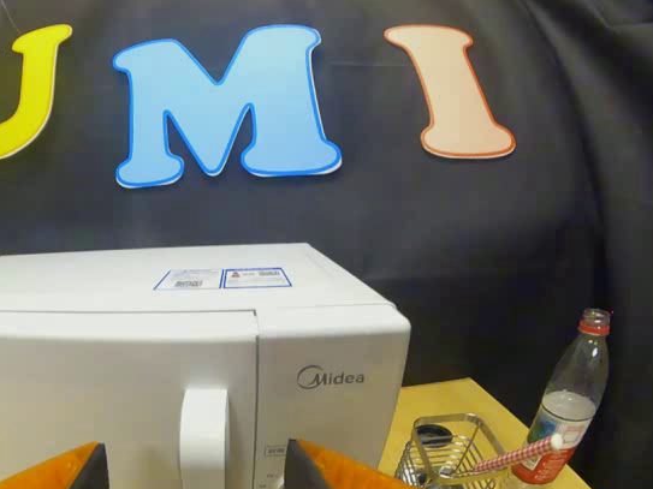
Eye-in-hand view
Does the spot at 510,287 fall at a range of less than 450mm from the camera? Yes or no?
No
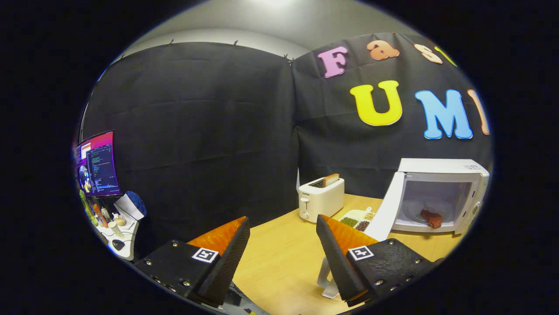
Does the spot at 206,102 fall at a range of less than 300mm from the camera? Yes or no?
No
